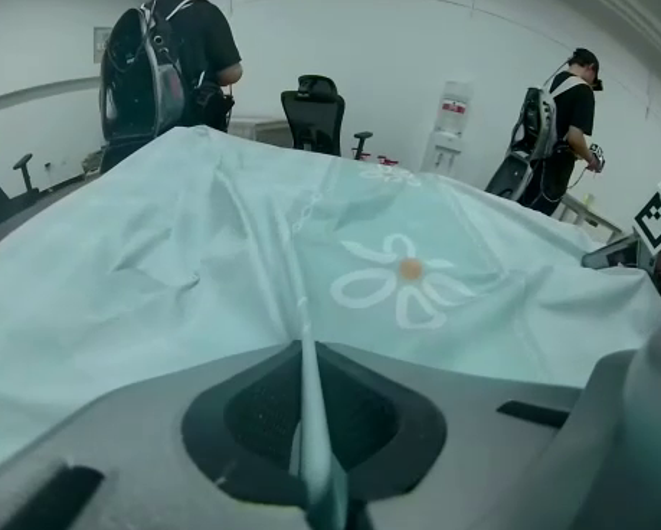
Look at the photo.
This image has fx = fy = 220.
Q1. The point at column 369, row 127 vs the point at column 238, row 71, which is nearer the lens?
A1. the point at column 238, row 71

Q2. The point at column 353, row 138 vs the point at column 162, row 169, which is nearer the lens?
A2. the point at column 162, row 169

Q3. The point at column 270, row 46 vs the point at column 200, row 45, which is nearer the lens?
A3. the point at column 200, row 45

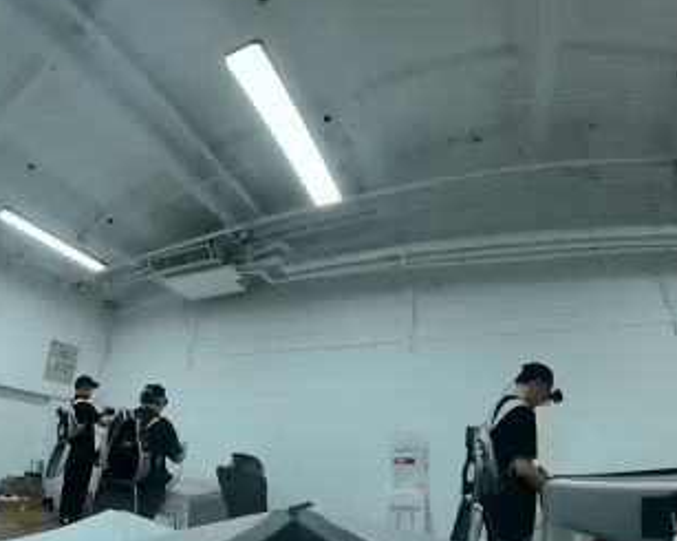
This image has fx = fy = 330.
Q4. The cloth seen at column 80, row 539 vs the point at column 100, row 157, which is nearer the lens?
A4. the cloth seen at column 80, row 539

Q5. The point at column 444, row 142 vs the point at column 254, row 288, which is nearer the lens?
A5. the point at column 444, row 142

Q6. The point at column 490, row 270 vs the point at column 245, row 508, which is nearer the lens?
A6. the point at column 245, row 508

